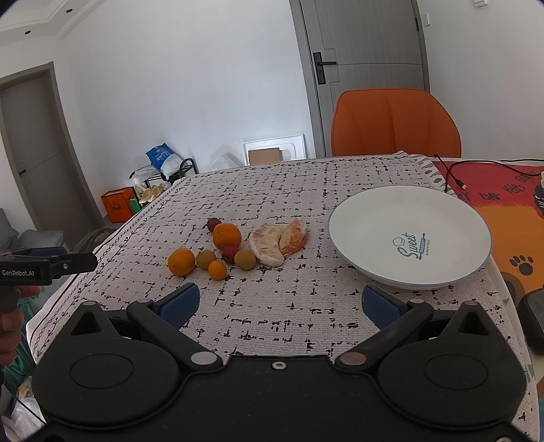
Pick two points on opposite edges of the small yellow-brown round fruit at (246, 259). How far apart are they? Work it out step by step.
Actual size ≈ 2.7 cm
Edges: (234, 259), (256, 259)
Apparent size = 256 − 234 = 22 px
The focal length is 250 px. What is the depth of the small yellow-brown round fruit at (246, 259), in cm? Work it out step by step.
Distance from the camera = focal length × actual size ÷ apparent size = 250 × 2.7 ÷ 22 = 30.7 cm
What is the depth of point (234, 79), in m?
1.615
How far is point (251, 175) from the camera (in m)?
0.608
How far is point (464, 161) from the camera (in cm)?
49.3
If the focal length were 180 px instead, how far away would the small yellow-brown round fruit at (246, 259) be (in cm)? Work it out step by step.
Distance from the camera = focal length × actual size ÷ apparent size = 180 × 2.7 ÷ 22 = 22.1 cm
